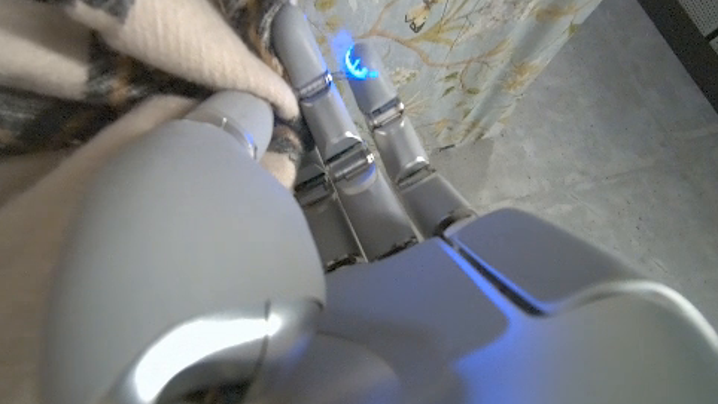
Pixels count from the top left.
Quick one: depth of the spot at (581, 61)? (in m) About 1.16 meters
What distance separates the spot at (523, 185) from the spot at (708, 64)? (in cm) About 67 centimeters
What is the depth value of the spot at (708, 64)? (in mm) About 1130 millimeters
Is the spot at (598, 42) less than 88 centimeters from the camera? No
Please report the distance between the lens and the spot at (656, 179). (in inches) About 41 inches
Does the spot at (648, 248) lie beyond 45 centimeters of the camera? Yes
